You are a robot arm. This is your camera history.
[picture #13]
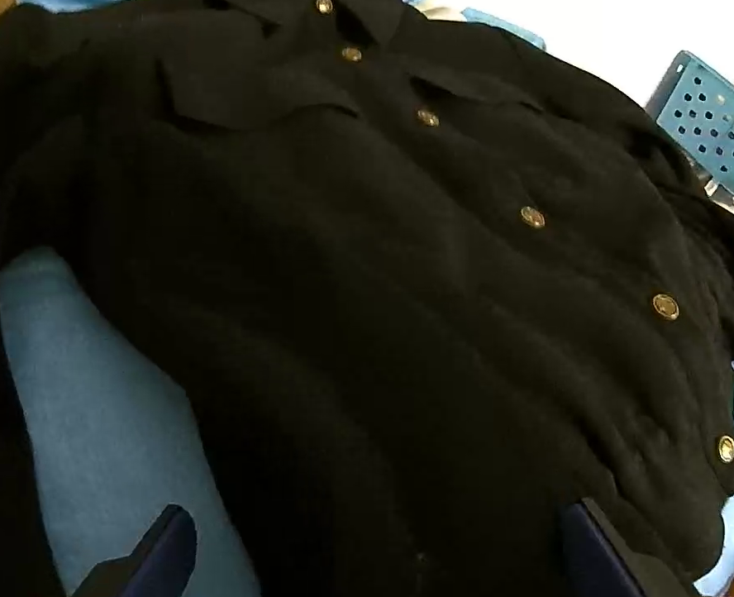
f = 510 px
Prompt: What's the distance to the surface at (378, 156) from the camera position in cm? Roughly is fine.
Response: 20 centimeters

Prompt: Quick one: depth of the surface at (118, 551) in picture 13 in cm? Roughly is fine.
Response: 9 centimeters

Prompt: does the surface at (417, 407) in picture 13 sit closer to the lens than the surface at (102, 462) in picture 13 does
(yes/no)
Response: no

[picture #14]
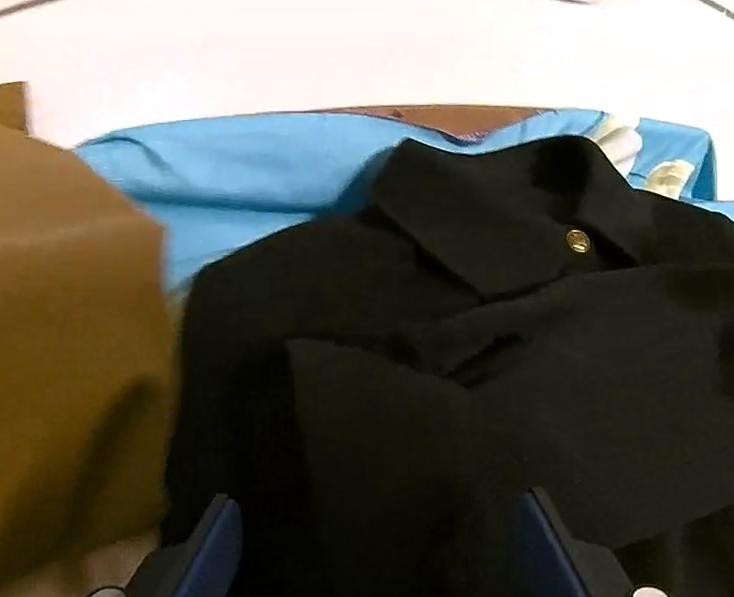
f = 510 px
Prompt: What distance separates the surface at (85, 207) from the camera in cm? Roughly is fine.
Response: 13 centimeters

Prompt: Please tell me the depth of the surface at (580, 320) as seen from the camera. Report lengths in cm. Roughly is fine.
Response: 21 centimeters

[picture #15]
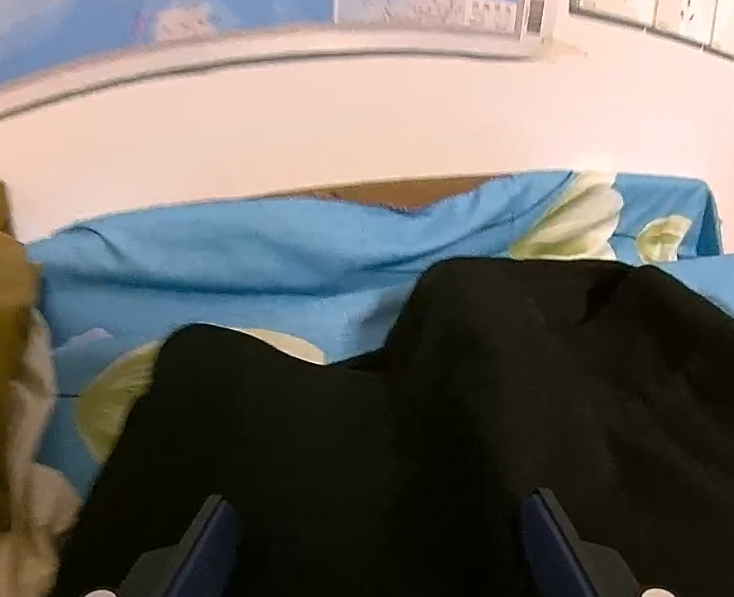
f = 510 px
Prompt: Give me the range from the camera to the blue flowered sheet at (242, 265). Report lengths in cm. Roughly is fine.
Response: 32 centimeters

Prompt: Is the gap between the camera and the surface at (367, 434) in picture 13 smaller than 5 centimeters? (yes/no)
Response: no

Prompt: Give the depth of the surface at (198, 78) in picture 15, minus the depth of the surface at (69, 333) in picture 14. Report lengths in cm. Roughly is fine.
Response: 19 centimeters

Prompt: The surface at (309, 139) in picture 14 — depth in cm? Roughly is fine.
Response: 28 centimeters

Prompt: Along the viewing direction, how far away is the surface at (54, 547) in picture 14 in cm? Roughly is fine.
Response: 8 centimeters

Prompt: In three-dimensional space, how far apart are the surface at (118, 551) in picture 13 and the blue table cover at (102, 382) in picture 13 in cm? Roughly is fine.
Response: 4 centimeters

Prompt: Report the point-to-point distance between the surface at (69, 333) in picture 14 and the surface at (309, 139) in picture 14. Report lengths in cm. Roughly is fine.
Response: 22 centimeters

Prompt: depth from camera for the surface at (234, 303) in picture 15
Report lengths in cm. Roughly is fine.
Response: 31 centimeters

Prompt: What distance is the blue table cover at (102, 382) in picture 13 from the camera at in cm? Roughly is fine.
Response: 12 centimeters

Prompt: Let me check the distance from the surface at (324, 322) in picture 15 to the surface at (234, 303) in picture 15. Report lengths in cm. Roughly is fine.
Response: 6 centimeters

